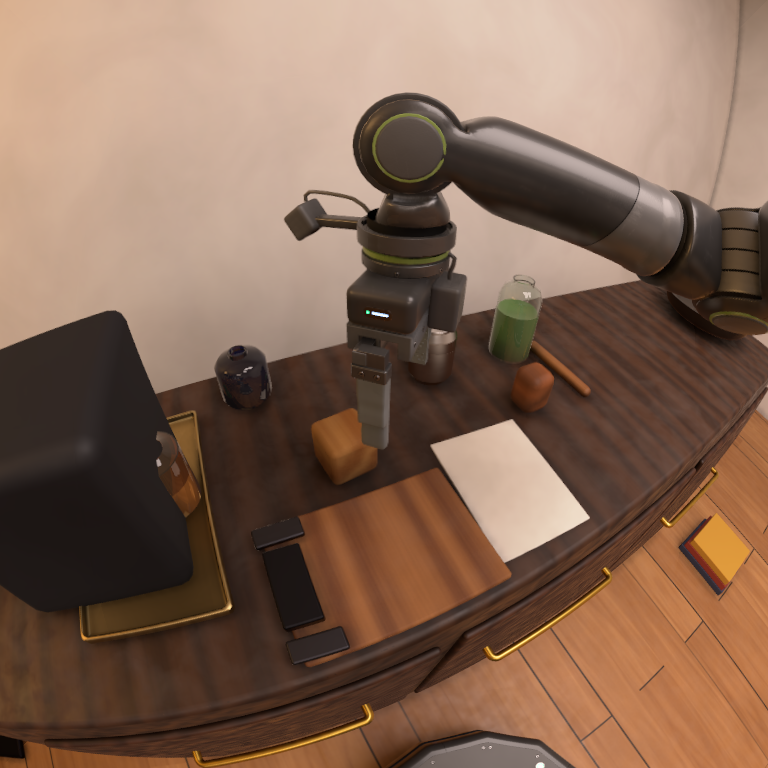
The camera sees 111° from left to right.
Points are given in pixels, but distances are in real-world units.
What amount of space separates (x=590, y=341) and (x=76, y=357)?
79.8 cm

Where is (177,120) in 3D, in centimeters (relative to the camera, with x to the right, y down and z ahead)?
(-46.1, -58.9, 66.8)

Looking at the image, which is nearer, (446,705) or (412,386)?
(412,386)

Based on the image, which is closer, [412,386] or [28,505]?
[28,505]

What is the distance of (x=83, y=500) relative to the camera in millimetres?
219

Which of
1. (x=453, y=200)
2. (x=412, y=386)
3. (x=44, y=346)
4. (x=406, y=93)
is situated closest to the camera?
(x=406, y=93)

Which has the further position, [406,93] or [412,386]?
[412,386]

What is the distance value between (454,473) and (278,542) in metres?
0.219

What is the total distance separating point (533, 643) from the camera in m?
0.980

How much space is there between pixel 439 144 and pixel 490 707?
1.259m

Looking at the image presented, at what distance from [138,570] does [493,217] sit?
1.304 metres

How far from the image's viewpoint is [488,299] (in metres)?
1.421

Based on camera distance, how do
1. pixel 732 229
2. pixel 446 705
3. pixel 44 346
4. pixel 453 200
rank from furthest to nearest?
pixel 453 200 → pixel 446 705 → pixel 44 346 → pixel 732 229

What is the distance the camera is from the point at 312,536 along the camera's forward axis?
389 mm

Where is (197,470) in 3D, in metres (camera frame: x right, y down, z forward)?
(-0.233, 0.108, 0.452)

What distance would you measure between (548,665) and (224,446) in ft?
3.697

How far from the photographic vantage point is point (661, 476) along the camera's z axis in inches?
17.74

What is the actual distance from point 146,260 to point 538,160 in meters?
0.947

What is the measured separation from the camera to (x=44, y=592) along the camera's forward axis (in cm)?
25.1

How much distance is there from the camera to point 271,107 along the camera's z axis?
74.3 centimetres

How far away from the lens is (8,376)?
0.253 m

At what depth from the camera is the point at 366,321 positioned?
0.256m

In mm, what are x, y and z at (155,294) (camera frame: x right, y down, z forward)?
(-591, -232, 895)
